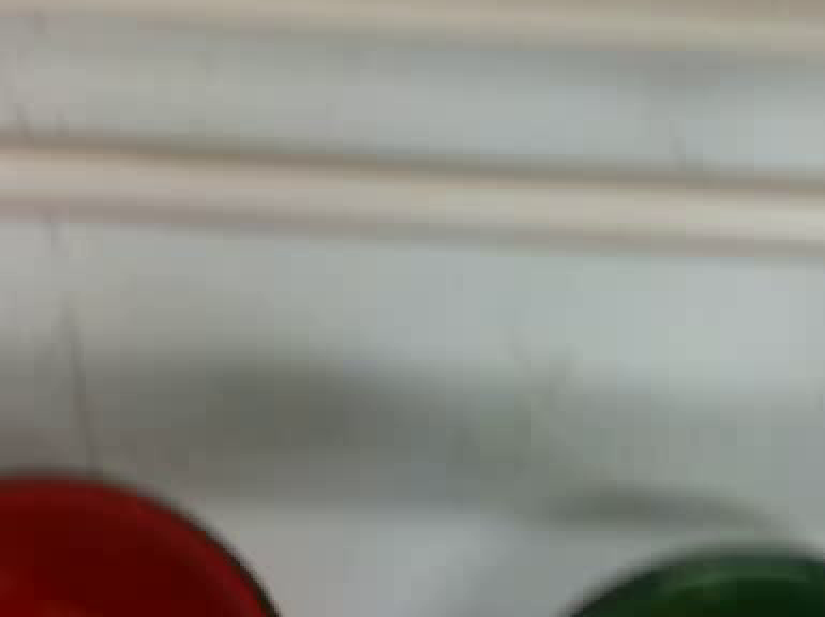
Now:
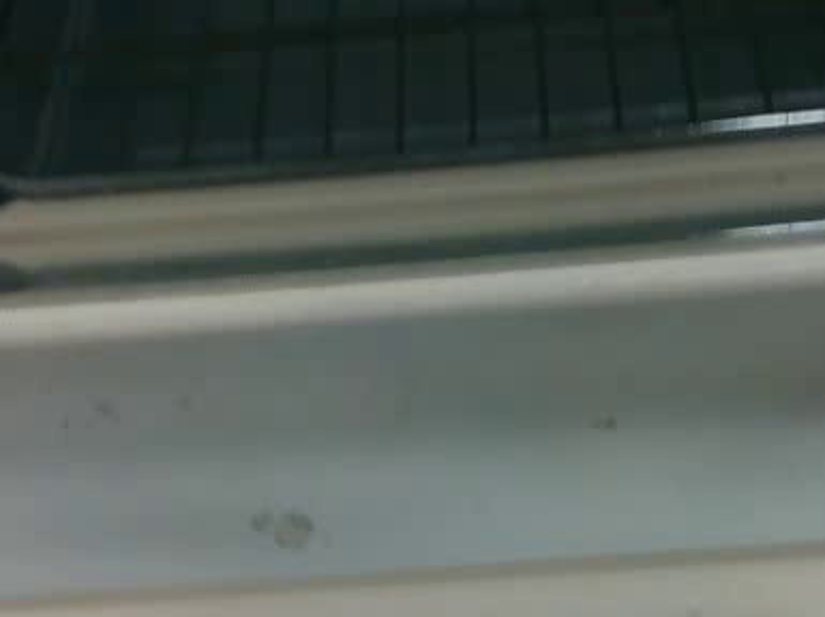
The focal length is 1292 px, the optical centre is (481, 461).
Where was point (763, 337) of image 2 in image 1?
out of view
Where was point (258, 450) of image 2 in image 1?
out of view
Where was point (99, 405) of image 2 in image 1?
out of view
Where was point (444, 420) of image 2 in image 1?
out of view
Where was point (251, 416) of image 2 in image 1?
out of view
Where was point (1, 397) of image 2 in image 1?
out of view
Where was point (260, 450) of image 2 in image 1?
out of view
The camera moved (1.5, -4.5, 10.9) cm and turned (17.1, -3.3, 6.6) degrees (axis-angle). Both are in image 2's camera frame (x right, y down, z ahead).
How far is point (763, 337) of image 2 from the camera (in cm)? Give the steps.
Same point in image 1: out of view, so can't triangulate
Depth by eye ≈ 41.5 cm
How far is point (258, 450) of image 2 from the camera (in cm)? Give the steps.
Same point in image 1: out of view, so can't triangulate
Depth by eye ≈ 40.8 cm
